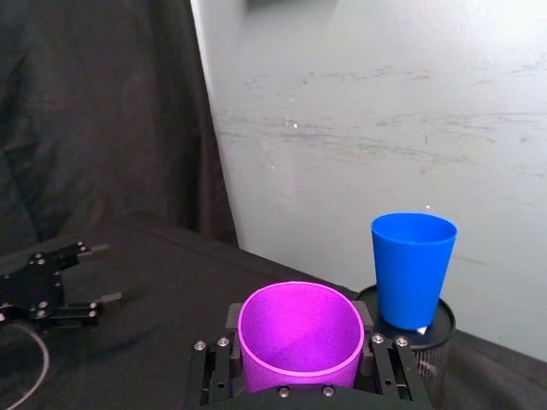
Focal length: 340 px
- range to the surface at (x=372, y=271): 31 inches
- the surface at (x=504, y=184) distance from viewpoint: 22 inches
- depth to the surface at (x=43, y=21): 26 inches
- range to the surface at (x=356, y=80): 26 inches
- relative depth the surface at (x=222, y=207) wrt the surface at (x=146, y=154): 6 inches
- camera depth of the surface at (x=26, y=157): 27 inches
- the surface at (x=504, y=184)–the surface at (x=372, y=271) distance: 13 inches
